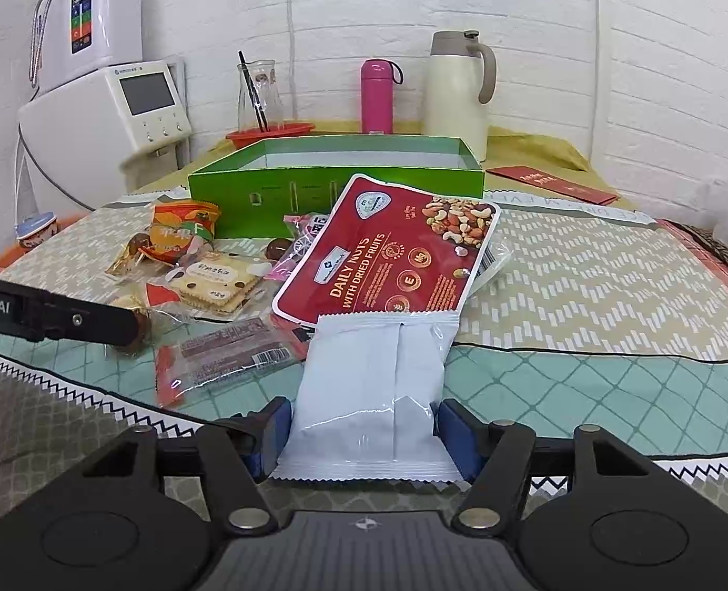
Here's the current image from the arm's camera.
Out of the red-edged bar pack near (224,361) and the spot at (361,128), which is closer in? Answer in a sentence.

Between the red-edged bar pack near (224,361) and the spot at (361,128), the one that comes first in depth is the red-edged bar pack near (224,361).

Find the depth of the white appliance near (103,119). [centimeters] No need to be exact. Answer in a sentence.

The white appliance near (103,119) is at a depth of 64 cm.

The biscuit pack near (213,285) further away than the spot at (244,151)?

no

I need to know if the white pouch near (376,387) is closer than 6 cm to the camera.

no

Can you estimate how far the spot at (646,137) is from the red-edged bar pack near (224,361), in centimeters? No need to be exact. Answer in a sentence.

The 3D distance between the red-edged bar pack near (224,361) and the spot at (646,137) comes to 94 cm.

